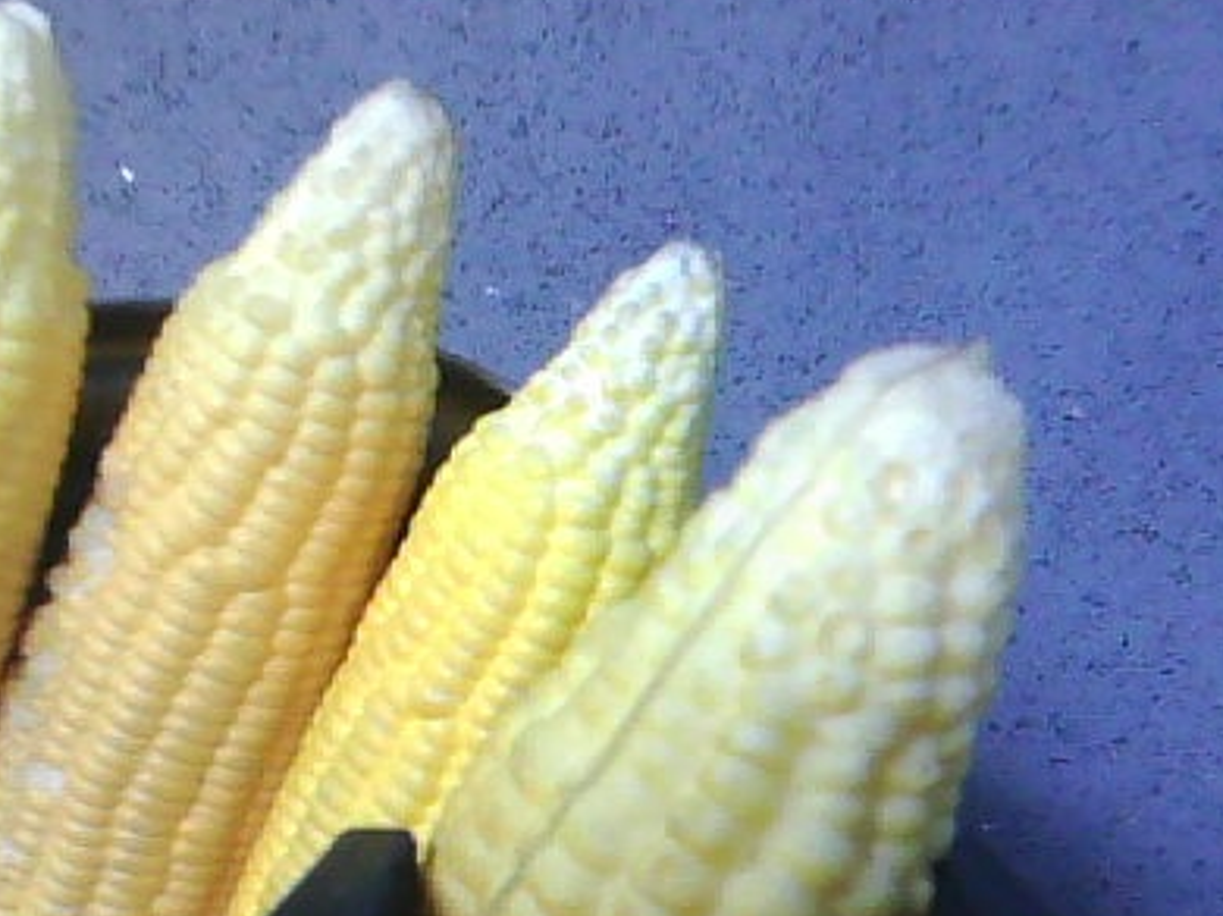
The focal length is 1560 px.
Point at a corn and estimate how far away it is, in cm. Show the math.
Pixel: (697, 826)
Opposite edges: (450, 800), (922, 914)
Span in the image = √((922 − 450)² + (914 − 800)²) = 486 px
Physical span ≈ 3.3 cm
Depth = focal length × physical span / span in the image = 1560 × 3.3 / 486 = 10.6 cm
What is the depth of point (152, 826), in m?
0.230
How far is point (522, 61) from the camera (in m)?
0.453
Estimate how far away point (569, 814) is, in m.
0.100
